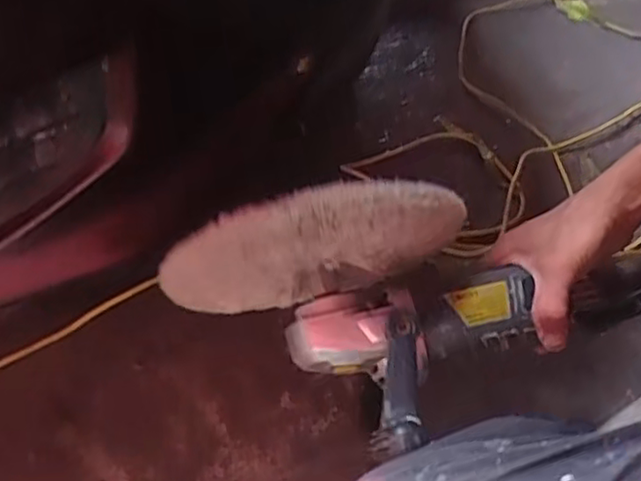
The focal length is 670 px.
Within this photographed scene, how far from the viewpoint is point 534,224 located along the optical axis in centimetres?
55.9

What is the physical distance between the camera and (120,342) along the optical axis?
801 mm

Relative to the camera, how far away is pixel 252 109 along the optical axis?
2.393 feet

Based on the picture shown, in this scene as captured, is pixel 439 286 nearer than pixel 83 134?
No

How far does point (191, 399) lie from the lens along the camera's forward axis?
74.7 cm

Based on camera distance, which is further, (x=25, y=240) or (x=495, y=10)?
(x=495, y=10)

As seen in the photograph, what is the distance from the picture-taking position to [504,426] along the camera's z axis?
1.386 feet

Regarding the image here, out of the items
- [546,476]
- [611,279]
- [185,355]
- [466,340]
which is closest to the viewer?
[546,476]

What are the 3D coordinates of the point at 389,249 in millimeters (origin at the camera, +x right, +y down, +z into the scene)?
(54, 7, 517)

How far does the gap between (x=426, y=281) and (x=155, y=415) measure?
0.359 m

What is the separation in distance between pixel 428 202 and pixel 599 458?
0.200 meters

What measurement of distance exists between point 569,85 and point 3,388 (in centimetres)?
100.0

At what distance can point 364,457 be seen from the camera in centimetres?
68.7

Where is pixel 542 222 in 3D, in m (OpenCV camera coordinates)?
(0.187, -0.015, 0.551)

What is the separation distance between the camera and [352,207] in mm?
448

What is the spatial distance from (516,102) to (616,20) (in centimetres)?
31.3

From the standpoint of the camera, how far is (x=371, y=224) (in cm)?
46.6

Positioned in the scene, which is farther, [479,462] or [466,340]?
[466,340]

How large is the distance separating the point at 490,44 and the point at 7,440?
98.4cm

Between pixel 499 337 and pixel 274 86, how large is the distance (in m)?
0.360

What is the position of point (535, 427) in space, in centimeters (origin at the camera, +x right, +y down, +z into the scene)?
(13.7, 11.9, 41.7)

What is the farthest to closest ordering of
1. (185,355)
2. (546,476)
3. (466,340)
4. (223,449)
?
(185,355), (223,449), (466,340), (546,476)

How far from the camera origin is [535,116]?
1106mm
